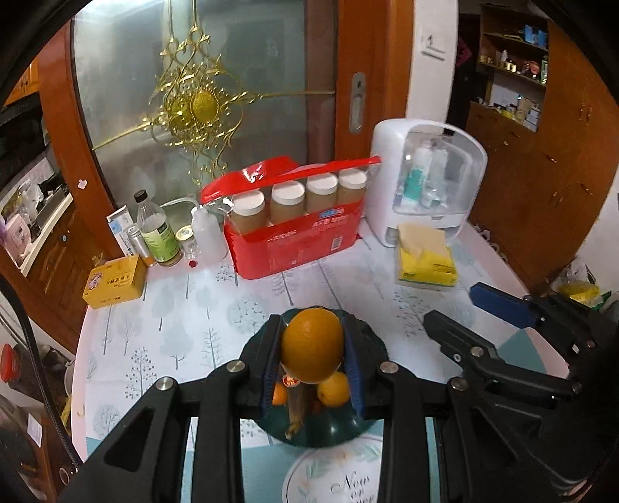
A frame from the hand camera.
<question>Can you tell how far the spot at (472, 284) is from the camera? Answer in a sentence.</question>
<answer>I'd estimate 0.473 meters.</answer>
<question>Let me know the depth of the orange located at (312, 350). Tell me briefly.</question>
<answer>0.096 meters from the camera.</answer>
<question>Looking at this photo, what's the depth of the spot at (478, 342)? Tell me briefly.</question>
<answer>Somewhere near 0.093 meters.</answer>
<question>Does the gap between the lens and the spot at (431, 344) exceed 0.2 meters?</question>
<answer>yes</answer>
